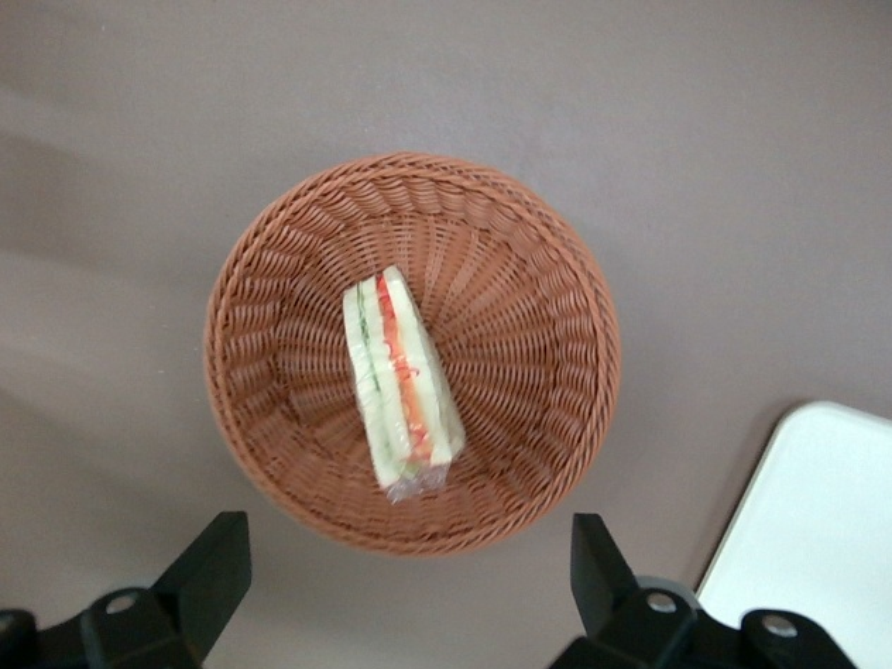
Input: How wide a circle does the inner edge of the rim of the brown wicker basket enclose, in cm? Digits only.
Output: 27.3
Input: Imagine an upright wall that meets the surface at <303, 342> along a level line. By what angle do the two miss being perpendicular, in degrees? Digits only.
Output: 7
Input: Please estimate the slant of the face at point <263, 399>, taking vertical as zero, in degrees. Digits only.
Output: 33
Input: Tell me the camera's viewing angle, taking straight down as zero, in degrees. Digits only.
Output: 12
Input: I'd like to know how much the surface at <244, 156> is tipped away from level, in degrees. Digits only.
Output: 0
